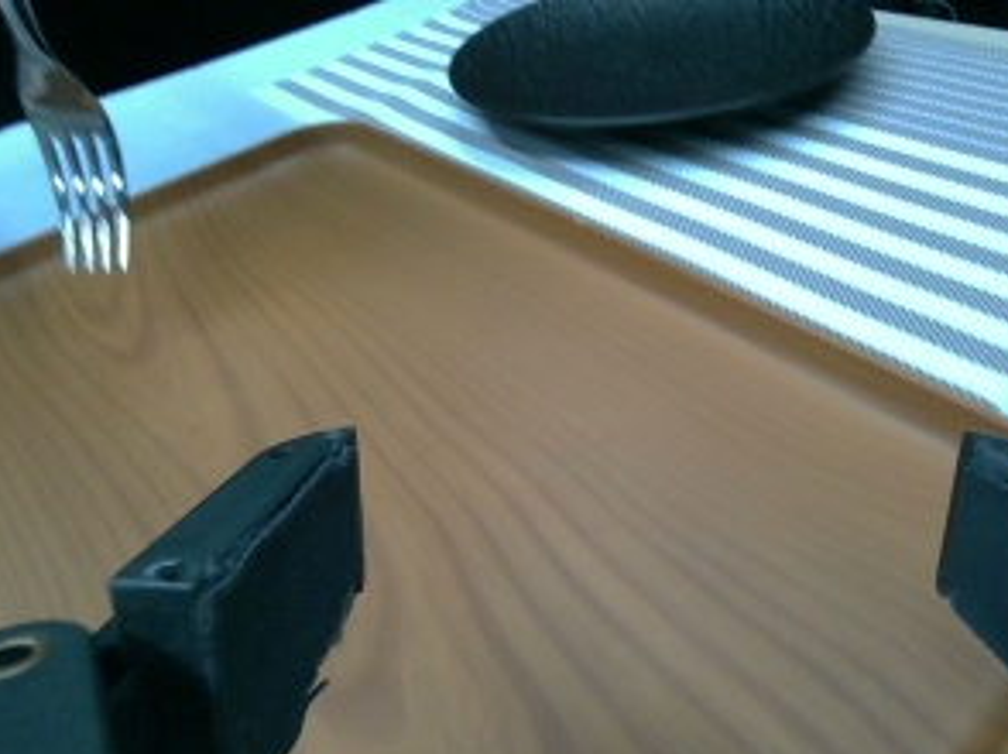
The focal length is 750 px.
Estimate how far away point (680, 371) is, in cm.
21.9
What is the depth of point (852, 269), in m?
0.25
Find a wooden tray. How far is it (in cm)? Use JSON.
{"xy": [656, 642], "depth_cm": 15.9}
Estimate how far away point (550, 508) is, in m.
0.19
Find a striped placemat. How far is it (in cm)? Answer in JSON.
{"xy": [934, 203], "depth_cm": 27.4}
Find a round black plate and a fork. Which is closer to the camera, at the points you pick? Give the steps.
Round black plate: at (581, 63), depth ≈ 39.7 cm
Fork: at (66, 118), depth ≈ 28.6 cm
Depths: 28.6 < 39.7
Closer to the camera: fork
